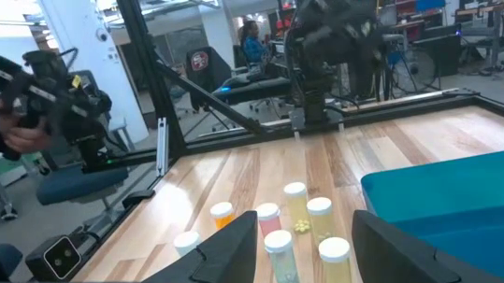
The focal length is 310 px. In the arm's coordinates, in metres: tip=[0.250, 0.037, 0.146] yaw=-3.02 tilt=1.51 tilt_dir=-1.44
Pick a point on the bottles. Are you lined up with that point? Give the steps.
Bottles: at (284, 265)
Spot straight below the gripper: below the picture
Gap right in the picture ≈ -0.026 m
Gap up in the picture ≈ 0.134 m
Picture right, in the arm's axes = (cos(yaw), sin(yaw)) = (cos(-3.02), sin(-3.02)) = (-0.993, -0.121)
Picture up, in the arm's axes = (-sin(yaw), cos(yaw)) = (0.121, -0.993)
Move = gap right × picture right + gap up × picture up = -0.026 × (-0.993, -0.121) + 0.134 × (0.121, -0.993) = (0.042, -0.130) m
Target = tip + move = (0.250, 0.037) + (0.042, -0.130) = (0.292, -0.093) m
Length of the move = √(0.042² + (-0.130)²) = 0.137 m
Lined up (within 0.02 m)? 0.137 ≥ 0.02, so no
